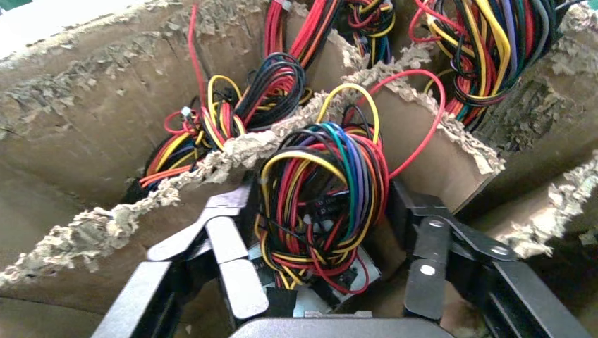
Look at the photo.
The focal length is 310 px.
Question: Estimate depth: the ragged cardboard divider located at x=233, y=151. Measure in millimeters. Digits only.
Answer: 143

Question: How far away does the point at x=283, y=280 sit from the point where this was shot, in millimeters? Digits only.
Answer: 173

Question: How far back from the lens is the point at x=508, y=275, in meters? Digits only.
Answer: 0.084

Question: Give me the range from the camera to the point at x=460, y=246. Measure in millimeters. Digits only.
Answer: 103

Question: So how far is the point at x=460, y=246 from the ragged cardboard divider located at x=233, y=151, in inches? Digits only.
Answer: 4.0

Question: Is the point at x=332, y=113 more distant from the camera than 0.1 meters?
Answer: yes

